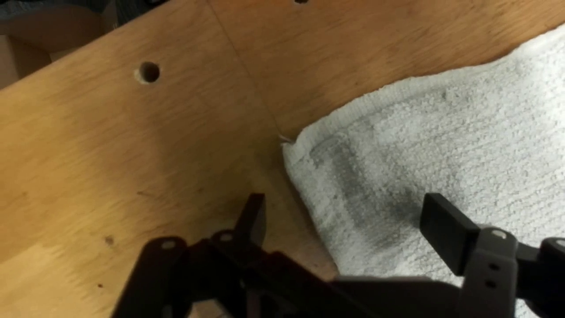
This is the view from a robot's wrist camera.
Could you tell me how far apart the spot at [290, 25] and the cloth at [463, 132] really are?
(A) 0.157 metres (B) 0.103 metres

B

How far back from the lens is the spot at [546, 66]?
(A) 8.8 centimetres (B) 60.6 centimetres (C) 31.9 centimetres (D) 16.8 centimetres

D

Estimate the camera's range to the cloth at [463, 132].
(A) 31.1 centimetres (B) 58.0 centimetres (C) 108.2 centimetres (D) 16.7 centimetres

D

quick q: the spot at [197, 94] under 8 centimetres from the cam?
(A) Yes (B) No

B

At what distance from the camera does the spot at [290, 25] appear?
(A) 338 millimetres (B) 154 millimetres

B

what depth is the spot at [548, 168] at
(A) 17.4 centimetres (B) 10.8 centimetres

A

